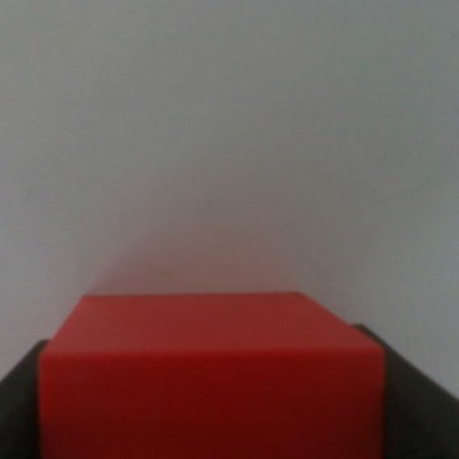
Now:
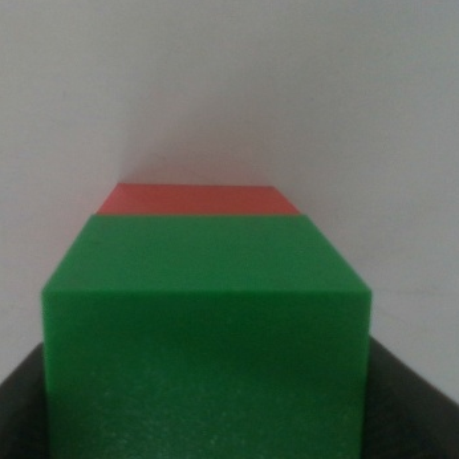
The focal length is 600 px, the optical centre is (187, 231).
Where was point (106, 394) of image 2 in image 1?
moved
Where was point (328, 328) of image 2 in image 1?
moved
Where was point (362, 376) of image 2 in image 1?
on the gripper
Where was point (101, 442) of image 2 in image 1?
moved
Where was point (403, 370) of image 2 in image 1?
on the gripper
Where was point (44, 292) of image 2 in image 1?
moved
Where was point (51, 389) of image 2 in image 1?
on the gripper
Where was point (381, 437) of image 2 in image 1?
on the gripper
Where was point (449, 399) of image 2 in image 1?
on the gripper
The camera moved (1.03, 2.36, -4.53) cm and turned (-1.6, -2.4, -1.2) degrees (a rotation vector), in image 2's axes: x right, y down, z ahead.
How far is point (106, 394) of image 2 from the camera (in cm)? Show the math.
In image 1: it moved, so can't triangulate
Depth ~ 9.7 cm
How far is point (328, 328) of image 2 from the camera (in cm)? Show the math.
In image 1: it moved, so can't triangulate
Depth ~ 9.7 cm
